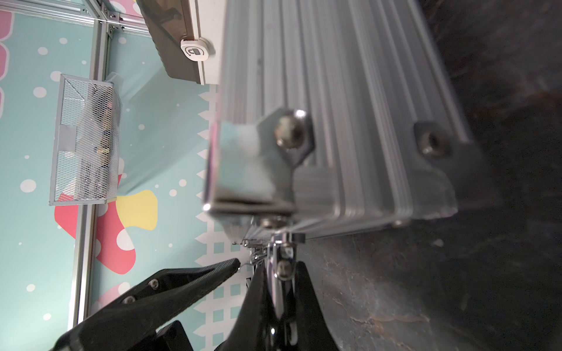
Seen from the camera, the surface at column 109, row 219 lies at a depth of 0.53 m.
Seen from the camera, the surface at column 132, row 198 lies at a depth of 0.55 m.
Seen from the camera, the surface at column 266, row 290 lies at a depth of 0.08 m.
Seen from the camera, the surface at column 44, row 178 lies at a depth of 0.50 m.
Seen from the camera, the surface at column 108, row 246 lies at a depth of 0.52 m.
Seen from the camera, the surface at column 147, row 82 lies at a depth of 0.59 m.
